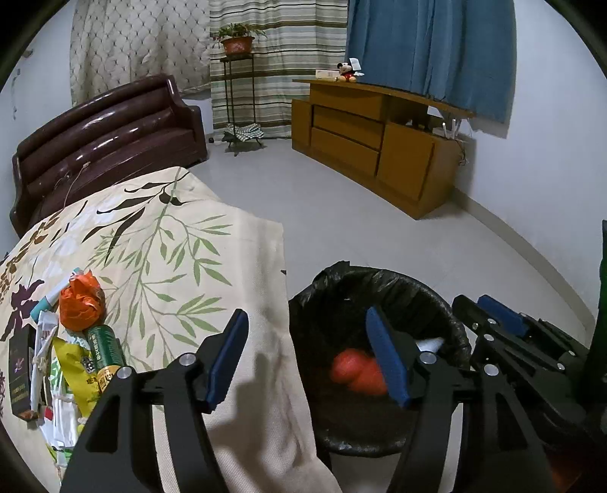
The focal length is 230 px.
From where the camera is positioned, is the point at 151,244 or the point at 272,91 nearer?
the point at 151,244

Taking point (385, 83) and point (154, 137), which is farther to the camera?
point (154, 137)

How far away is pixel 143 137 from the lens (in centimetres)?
152.6

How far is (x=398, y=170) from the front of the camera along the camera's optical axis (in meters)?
1.186

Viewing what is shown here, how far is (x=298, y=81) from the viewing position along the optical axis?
1474 mm

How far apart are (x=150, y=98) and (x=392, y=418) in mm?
2670

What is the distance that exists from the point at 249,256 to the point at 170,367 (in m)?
0.132

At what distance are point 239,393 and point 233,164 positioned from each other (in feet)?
6.412

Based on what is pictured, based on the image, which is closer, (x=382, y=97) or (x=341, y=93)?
(x=382, y=97)

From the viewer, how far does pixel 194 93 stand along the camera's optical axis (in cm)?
181.4

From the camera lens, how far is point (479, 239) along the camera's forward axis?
1.163m

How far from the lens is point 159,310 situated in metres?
0.142

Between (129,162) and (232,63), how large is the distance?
125.9 centimetres

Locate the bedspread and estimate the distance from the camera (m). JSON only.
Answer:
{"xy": [163, 272], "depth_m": 0.168}

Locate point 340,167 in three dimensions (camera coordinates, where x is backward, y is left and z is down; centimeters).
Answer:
(-159.9, -24.0, -63.5)

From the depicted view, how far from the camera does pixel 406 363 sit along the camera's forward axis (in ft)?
0.237

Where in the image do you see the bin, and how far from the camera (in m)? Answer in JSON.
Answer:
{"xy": [436, 299], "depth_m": 0.279}

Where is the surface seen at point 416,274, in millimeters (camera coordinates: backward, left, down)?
(-956, -488, 86)

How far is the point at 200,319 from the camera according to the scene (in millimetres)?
140
